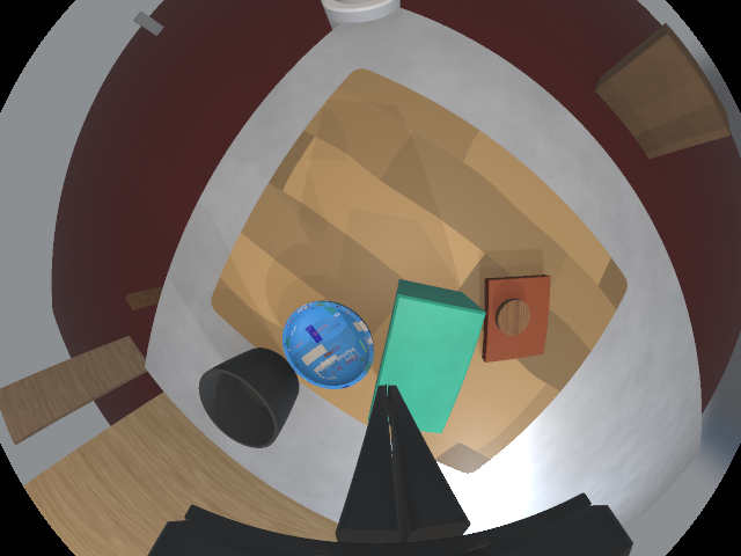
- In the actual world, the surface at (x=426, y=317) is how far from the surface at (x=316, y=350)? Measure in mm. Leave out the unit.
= 123
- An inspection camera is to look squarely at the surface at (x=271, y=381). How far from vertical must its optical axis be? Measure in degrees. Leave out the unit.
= 85
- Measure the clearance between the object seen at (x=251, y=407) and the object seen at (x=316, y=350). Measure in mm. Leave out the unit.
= 13
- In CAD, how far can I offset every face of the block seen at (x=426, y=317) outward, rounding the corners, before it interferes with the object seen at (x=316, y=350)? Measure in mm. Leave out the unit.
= 7
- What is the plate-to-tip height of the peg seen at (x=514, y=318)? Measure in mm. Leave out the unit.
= 7
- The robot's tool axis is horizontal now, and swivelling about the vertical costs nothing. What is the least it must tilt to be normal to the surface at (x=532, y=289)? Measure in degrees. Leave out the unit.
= 90
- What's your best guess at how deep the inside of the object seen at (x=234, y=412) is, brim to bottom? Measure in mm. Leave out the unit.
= 57
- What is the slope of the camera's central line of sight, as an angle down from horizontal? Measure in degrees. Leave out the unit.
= 80
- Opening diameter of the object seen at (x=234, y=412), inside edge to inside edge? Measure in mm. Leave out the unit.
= 79
